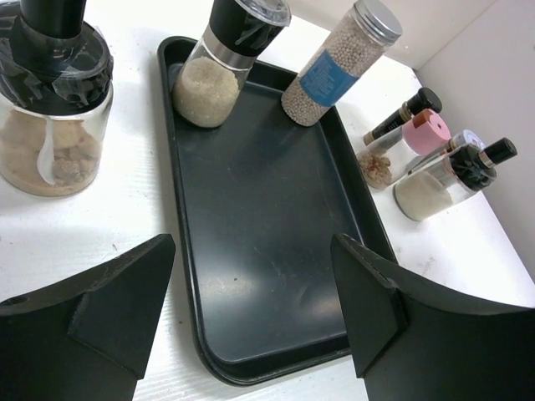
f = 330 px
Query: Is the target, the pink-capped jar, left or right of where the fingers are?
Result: right
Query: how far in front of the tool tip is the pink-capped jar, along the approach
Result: I'd say 227 mm.
